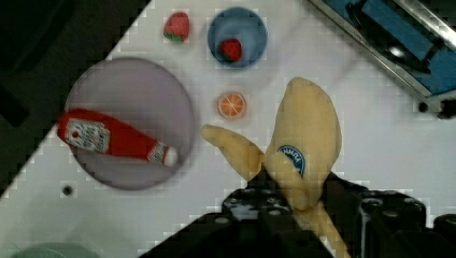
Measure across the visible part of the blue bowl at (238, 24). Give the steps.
Real size: about 10.7 cm
Opposite edges: (208, 38), (267, 38)
Size in pixels = 267 - 208 = 59 px
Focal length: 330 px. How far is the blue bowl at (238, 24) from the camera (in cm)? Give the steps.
Distance = focal length * real size / size in pixels = 330 * 10.7 / 59 = 59.8 cm
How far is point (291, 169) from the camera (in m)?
0.16
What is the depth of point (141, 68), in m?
0.61
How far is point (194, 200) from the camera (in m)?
0.61
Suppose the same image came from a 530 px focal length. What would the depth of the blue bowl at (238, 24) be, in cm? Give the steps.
Distance = focal length * real size / size in pixels = 530 * 10.7 / 59 = 96.1 cm
